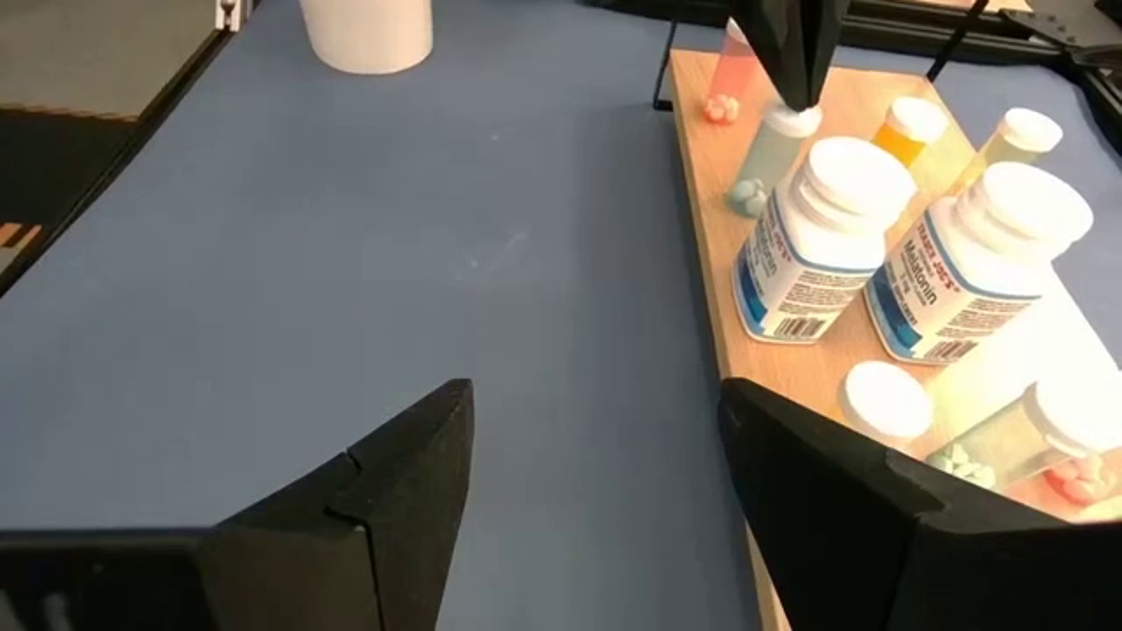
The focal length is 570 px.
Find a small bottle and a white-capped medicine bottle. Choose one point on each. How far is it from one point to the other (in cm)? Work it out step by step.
Small bottle: at (812, 253), depth ≈ 21.6 cm
White-capped medicine bottle: at (959, 279), depth ≈ 22.3 cm
Difference across the image ≈ 6.2 cm
Depth difference = 22.3 - 21.6 = 0.7 cm
Straight-line distance = √(difference across the image² + depth difference²) = √(6.2² + 0.7²) = 6.2 cm
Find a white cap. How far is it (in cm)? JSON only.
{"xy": [886, 402], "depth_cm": 17.6}
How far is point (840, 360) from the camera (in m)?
0.256
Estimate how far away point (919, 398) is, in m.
0.179
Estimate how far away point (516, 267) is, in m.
0.331
